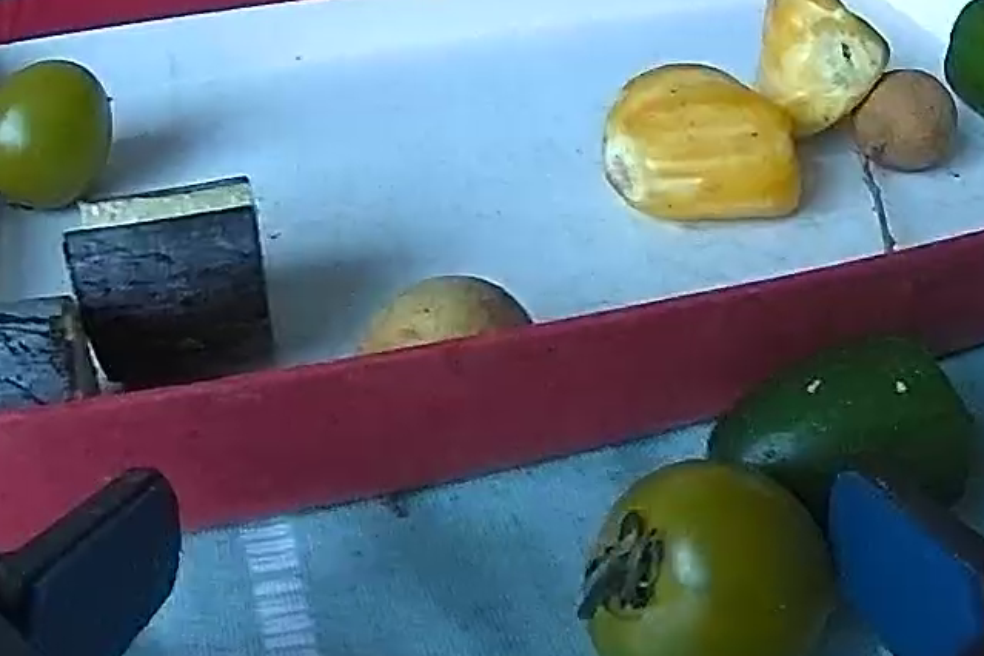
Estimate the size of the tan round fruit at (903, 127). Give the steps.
True size ≈ 2.5 cm
Edge pixels: (903, 70), (903, 170)
Size in the image = 170 − 70 = 100 px
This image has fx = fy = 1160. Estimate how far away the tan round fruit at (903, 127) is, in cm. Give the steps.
Depth = focal length × true size / size in the image = 1160 × 2.5 / 100 = 29.0 cm
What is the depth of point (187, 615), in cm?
16.9
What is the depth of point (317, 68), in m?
0.329
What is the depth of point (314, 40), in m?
0.337
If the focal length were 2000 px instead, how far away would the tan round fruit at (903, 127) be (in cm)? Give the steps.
Depth = focal length × true size / size in the image = 2000 × 2.5 / 100 = 50.0 cm
